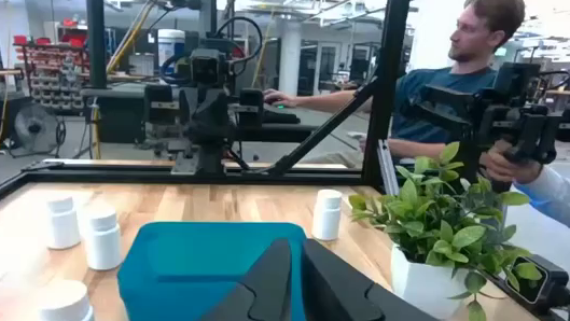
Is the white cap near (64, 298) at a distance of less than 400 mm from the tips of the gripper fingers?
yep
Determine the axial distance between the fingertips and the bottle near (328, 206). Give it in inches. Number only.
12.6
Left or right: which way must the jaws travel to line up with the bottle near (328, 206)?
right
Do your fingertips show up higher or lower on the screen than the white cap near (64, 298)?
higher
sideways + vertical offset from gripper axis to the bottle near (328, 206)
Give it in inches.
2.7 to the right, 4.5 down
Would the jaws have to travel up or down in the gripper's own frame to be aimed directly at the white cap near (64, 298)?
down
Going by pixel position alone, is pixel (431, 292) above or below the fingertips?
below
